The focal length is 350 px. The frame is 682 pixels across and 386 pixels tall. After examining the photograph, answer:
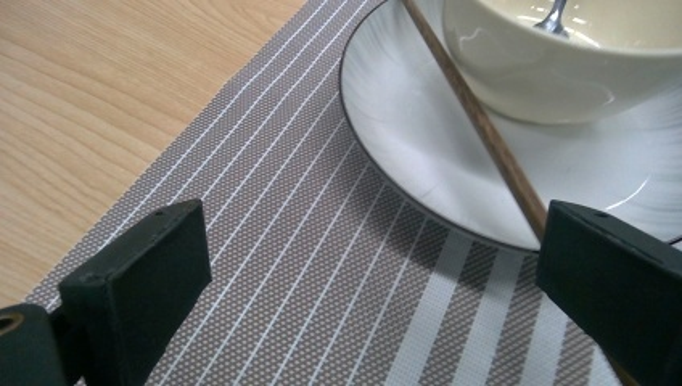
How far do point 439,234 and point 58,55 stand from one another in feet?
0.870

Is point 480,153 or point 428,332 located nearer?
point 428,332

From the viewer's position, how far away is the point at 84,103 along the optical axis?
0.208 m

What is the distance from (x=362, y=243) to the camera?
0.161m

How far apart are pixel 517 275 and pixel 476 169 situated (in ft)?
0.172

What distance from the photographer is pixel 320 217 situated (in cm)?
16.8

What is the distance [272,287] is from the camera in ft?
0.500

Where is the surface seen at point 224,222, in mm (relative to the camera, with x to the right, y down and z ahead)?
(-56, 15, 168)

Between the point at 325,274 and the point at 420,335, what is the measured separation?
0.047 m

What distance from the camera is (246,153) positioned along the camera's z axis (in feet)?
0.613

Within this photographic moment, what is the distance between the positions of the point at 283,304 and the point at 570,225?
0.364ft

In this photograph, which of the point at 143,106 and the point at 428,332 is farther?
the point at 143,106

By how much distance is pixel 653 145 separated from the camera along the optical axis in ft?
0.564

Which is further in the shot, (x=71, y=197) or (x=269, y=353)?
(x=71, y=197)

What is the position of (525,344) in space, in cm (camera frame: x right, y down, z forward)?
(7.4, 6.1, 13.9)

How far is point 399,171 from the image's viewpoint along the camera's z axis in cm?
16.4

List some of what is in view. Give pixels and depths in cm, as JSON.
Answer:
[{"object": "brown chopstick", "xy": [483, 127], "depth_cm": 17.9}, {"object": "metal spoon", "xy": [555, 16], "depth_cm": 18.2}, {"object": "white plate", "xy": [402, 121], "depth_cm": 18.6}, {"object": "cream bowl", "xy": [555, 73], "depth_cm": 12.9}]

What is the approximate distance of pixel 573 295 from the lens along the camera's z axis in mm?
81
